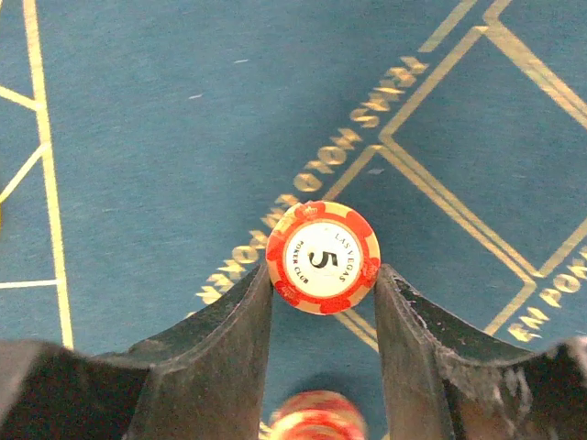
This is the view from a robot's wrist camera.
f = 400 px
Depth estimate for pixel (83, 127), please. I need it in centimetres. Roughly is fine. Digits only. 17
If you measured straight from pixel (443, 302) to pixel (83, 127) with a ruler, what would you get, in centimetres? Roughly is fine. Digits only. 16
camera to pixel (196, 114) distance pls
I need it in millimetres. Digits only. 164
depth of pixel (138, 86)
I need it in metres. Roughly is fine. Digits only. 0.17
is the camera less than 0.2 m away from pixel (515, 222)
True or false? True.
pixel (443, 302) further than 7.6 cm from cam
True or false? True.
